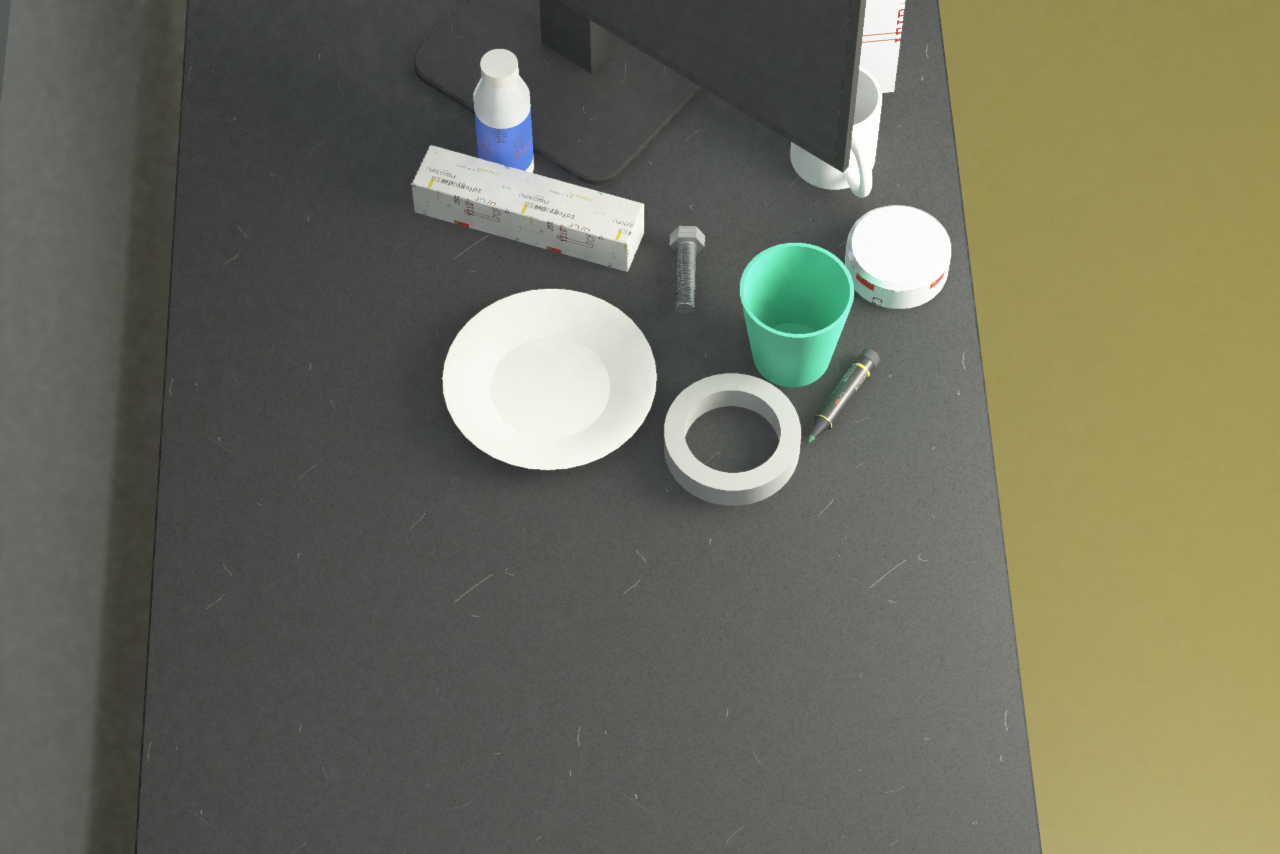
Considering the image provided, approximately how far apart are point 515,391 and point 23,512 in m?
0.49

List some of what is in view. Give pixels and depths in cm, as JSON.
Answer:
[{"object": "bottle", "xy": [503, 112], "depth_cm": 221.9}, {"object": "box", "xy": [528, 208], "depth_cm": 224.2}]

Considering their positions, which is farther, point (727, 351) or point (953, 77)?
point (953, 77)

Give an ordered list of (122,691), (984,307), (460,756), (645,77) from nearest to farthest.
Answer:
(460,756)
(122,691)
(645,77)
(984,307)

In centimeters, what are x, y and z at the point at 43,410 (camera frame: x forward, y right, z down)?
(191.0, -41.5, -1.1)

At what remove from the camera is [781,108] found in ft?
7.16

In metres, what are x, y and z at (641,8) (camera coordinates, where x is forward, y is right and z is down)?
(2.209, 0.001, -0.337)

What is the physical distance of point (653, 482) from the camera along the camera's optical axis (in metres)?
2.16

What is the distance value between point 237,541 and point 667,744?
14.76 inches

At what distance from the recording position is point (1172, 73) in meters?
3.30

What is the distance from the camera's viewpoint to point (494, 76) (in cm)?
219.1

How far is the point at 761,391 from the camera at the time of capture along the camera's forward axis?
2.17 metres

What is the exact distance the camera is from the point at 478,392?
2189mm

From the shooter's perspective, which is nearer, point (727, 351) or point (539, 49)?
point (727, 351)

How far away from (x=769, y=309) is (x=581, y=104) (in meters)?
0.27

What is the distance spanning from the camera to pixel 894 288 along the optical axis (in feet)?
7.26

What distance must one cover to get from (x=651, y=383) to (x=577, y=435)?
0.07m

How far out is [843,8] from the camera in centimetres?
203.0
